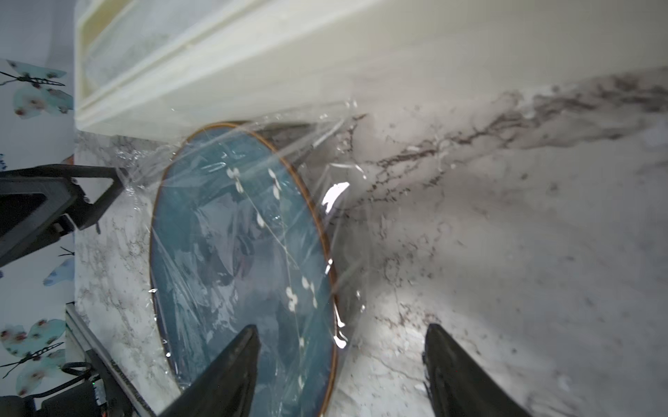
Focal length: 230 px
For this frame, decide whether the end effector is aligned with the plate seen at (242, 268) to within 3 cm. No
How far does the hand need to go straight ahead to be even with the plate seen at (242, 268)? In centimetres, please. About 7 cm
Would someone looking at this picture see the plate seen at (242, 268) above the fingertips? Yes
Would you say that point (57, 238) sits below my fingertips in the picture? No
